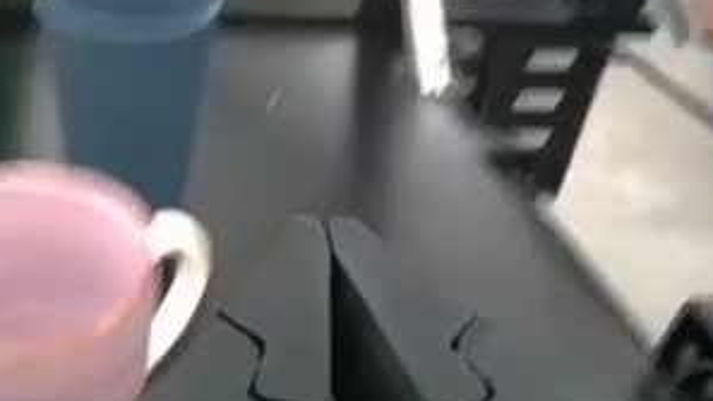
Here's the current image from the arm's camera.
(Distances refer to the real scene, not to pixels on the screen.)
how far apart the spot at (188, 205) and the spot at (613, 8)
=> ~0.52 meters
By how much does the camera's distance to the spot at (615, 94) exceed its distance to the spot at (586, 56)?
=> by 1.98 meters
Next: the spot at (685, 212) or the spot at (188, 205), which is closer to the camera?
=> The spot at (188, 205) is nearer.
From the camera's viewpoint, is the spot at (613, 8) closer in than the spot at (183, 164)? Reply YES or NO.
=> NO
